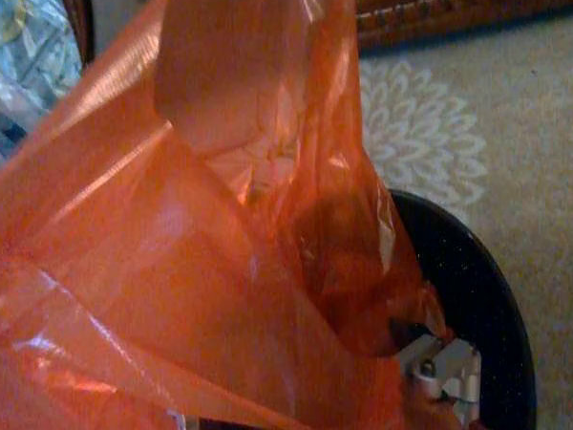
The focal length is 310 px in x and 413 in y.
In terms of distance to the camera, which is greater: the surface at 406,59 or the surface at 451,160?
the surface at 406,59
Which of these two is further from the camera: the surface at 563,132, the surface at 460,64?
the surface at 460,64
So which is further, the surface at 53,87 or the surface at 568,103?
the surface at 53,87
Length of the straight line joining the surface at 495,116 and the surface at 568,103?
roughly 113 mm
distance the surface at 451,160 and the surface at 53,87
roughly 926 mm
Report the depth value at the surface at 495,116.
roughly 556 mm
